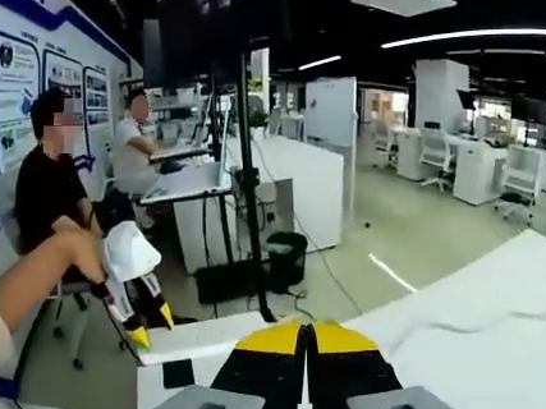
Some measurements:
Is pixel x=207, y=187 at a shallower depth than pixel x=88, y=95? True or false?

true

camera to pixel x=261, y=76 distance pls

approx. 9.6 feet

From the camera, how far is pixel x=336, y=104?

approx. 7.2 feet

